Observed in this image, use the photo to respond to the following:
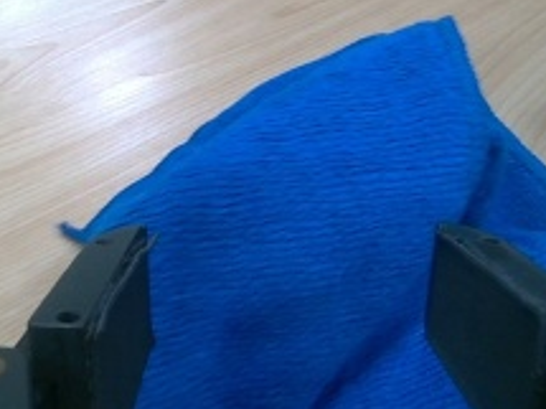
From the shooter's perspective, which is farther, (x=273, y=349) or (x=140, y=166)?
(x=140, y=166)

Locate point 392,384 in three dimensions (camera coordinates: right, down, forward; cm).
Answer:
(3.3, 5.0, 15.3)

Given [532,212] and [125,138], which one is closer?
[532,212]

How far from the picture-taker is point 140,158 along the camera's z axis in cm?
22.2

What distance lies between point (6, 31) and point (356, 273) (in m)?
0.23

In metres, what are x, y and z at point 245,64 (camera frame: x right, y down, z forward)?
(-0.014, -0.068, 0.275)

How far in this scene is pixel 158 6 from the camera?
308 millimetres

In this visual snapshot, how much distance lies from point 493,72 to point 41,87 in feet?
0.73

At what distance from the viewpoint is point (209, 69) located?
0.27 metres

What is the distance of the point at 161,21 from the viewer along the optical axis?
0.30m

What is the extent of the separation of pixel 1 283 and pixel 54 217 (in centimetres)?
3.2

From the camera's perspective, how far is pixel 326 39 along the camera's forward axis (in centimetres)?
29.8

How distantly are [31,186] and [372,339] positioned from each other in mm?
137

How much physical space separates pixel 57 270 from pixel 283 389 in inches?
3.44

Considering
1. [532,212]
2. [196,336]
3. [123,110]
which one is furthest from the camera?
[123,110]

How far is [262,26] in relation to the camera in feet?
0.99

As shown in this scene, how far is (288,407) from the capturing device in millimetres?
145

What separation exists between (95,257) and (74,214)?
0.12 m

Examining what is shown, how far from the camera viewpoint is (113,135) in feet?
0.75

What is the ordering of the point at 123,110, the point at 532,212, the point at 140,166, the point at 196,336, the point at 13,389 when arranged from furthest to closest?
1. the point at 123,110
2. the point at 140,166
3. the point at 532,212
4. the point at 196,336
5. the point at 13,389

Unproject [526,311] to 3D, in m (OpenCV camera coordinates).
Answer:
(0.034, 0.014, 0.075)

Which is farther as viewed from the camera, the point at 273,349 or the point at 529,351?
the point at 273,349

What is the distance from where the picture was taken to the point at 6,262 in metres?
0.18
